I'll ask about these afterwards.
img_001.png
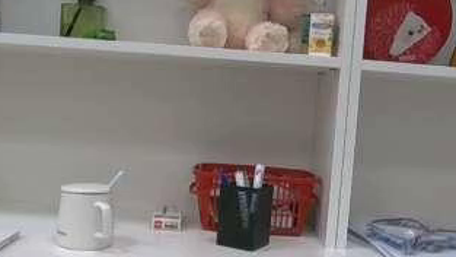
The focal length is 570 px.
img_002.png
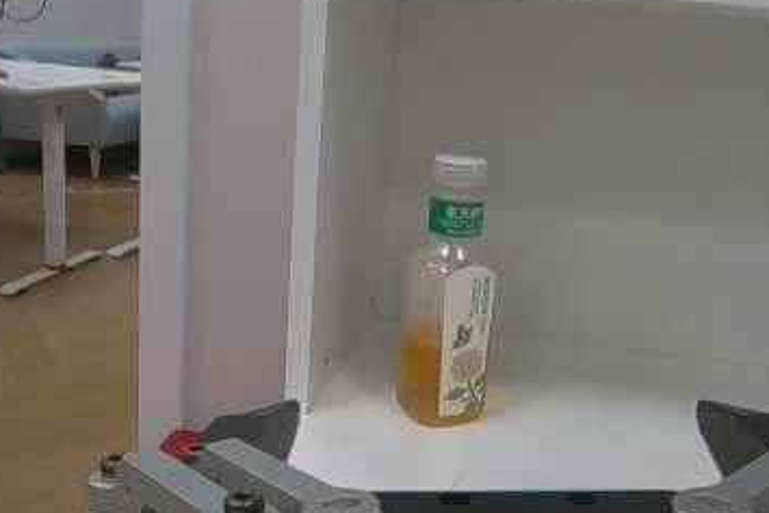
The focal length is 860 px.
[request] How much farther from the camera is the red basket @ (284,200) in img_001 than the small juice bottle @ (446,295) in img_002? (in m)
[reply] 0.480
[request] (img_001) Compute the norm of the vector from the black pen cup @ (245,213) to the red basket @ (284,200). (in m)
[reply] 0.144
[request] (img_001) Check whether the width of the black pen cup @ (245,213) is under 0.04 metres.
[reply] No
